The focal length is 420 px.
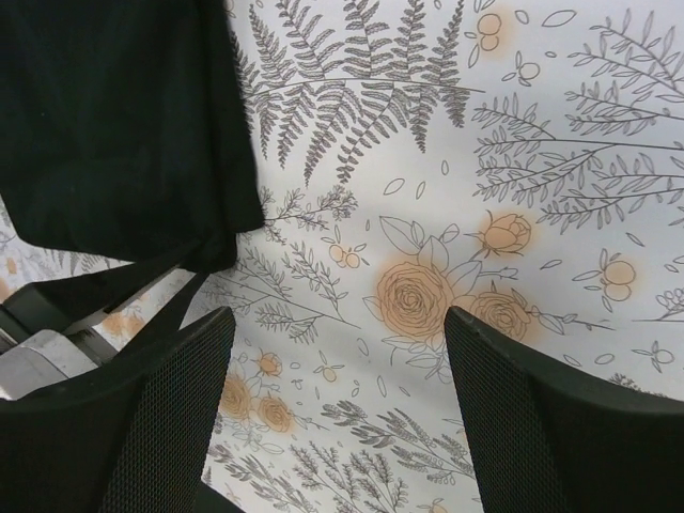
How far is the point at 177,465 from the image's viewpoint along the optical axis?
0.10m

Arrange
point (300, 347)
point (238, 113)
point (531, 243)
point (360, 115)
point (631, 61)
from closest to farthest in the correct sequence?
point (631, 61) < point (531, 243) < point (360, 115) < point (238, 113) < point (300, 347)

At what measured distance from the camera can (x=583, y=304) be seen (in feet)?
0.56

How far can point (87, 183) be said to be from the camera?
11.38 inches

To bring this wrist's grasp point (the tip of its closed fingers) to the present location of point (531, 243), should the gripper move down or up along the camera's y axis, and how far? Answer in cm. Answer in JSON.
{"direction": "up", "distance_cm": 2.7}

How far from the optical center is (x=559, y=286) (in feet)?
0.57

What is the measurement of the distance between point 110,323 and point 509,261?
0.34 m

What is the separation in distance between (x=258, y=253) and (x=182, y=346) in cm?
15.4

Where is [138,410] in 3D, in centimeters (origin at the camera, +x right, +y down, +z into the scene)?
(-4.0, 2.9, 8.2)

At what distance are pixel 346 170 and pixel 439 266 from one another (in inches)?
2.61

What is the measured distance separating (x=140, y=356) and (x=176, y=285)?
22.0 centimetres

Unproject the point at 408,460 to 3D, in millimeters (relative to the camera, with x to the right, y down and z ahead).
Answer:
(38, 114, 239)

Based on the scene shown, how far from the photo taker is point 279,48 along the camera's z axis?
21.3 centimetres

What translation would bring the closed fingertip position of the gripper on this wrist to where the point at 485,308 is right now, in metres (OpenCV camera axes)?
(0.067, 0.002, 0.044)

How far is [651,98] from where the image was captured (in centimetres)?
14.3

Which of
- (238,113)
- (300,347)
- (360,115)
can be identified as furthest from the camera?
(300,347)

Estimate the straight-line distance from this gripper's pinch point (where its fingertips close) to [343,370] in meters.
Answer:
0.11

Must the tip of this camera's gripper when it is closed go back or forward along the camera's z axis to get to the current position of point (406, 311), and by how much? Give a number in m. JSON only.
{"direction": "forward", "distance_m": 0.066}

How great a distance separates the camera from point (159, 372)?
91 millimetres

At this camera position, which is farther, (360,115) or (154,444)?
(360,115)

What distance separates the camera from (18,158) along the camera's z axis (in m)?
0.31

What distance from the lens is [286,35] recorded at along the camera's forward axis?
0.686 feet

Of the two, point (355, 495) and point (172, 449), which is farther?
point (355, 495)

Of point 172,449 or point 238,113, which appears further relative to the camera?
point 238,113

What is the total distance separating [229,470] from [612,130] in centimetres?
34.1

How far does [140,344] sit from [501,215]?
0.561 ft

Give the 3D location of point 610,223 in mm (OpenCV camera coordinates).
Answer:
(103, -14, 159)
